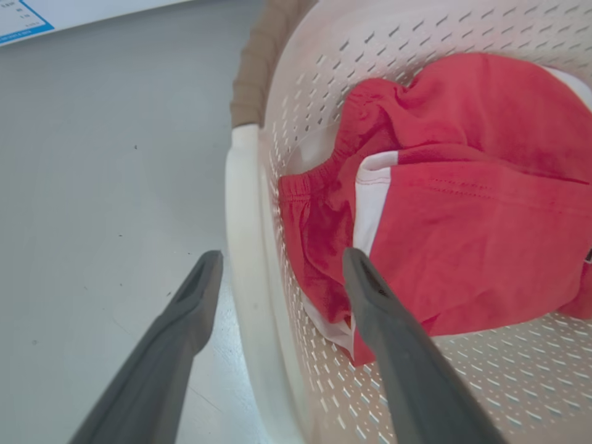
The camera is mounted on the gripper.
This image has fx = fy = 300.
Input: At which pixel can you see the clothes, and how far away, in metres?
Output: <480, 216>, 0.170 m
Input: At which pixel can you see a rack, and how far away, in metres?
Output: I can't tell, because I don't see any rack.
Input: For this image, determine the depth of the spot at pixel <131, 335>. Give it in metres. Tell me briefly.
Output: Approximately 0.259 m.
